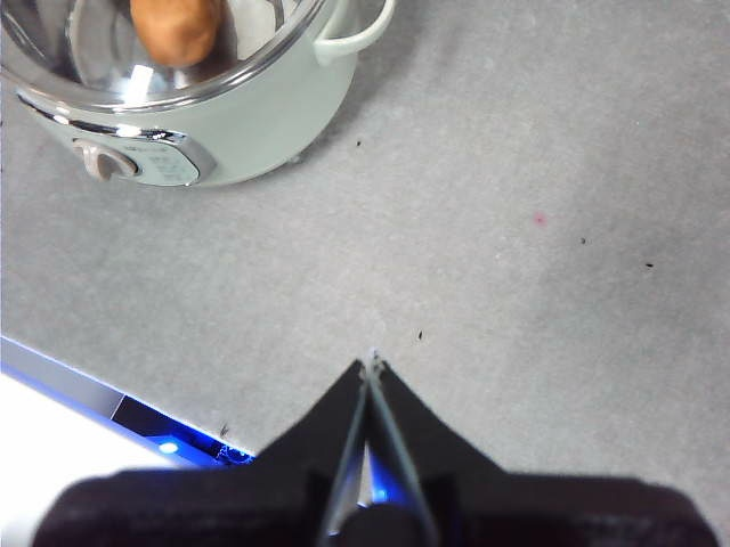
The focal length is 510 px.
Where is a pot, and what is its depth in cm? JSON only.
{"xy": [218, 127], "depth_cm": 31.7}
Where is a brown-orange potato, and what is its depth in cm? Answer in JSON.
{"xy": [173, 29], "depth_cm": 33.9}
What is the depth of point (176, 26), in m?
0.338
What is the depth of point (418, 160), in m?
0.425
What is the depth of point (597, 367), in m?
0.391
